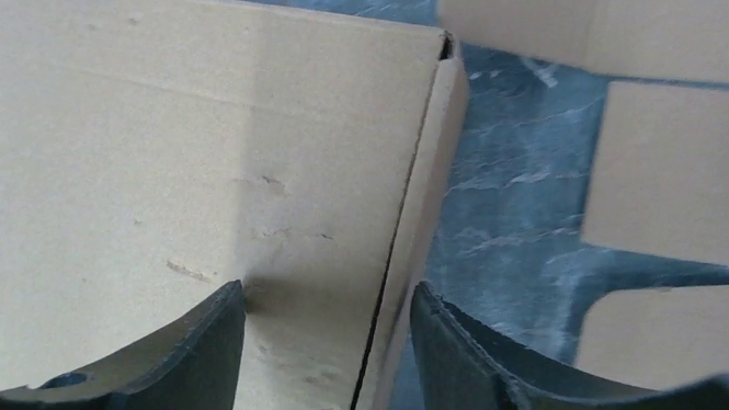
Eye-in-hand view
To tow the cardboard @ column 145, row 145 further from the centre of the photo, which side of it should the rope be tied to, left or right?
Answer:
left
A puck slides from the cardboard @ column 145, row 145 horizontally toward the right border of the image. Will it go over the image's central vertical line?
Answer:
yes
